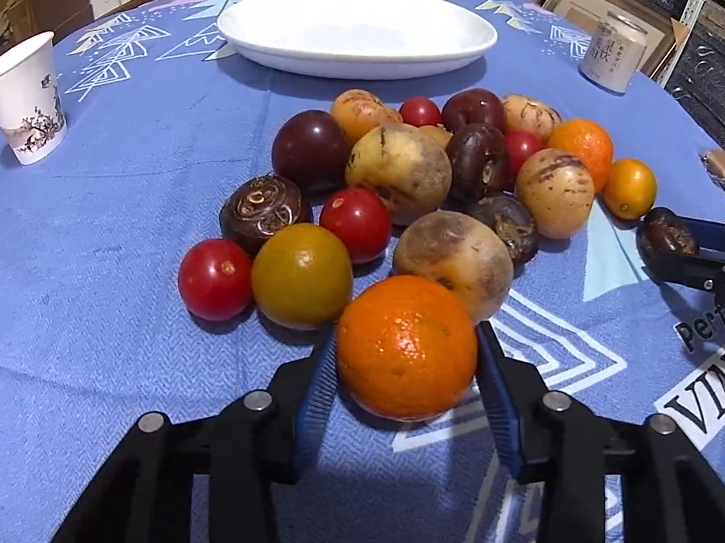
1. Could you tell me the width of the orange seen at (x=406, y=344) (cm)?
4.1 cm wide.
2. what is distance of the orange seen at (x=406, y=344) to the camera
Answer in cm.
Approximately 9.5 cm.
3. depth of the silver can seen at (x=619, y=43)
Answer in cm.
Somewhere near 31.4 cm.
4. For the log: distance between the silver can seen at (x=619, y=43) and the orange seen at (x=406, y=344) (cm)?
About 40.5 cm, straight-line.
